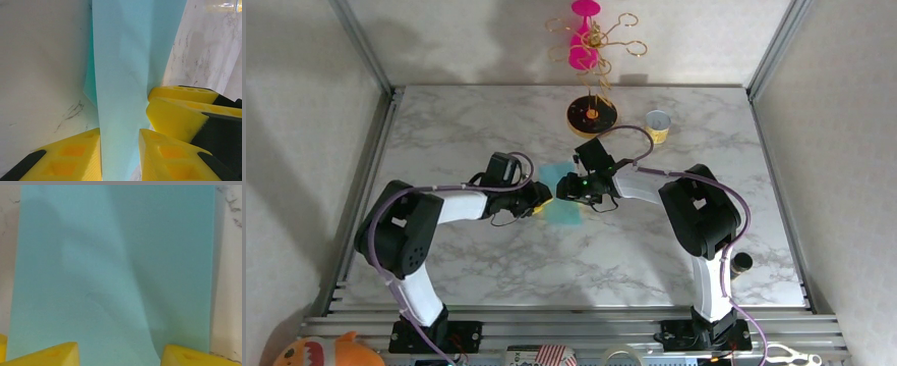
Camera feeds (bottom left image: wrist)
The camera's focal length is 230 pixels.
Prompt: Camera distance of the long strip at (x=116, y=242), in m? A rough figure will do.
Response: approx. 0.10 meters

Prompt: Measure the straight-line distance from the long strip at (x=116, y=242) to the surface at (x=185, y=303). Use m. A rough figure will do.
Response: approx. 0.04 meters

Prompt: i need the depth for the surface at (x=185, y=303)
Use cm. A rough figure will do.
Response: approx. 9 centimeters

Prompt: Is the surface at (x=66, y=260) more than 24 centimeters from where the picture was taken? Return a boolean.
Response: false

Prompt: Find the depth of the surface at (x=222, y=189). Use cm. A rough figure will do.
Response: approx. 7 centimeters

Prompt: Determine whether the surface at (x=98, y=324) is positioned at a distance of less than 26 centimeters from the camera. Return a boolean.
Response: true

